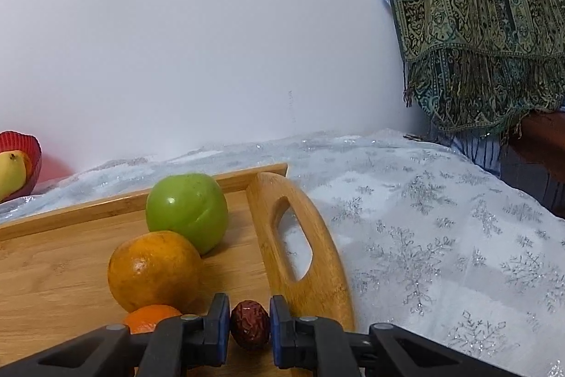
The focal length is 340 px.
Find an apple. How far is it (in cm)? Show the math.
Pixel: (185, 204)
Opposite edges: (151, 190), (227, 225)
Size in the image = √((227 − 151)² + (225 − 190)²) = 84 px
Physical size ≈ 5.7 cm
Depth = focal length × physical size / size in the image = 340 × 5.7 / 84 = 23.1 cm
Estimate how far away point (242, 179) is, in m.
0.319
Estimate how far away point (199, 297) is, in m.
0.199
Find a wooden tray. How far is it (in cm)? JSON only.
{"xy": [42, 266], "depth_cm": 25.6}
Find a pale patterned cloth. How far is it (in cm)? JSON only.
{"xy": [449, 254], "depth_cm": 20.8}
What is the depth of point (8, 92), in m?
0.550
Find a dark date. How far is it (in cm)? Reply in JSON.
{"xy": [249, 318], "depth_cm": 14.1}
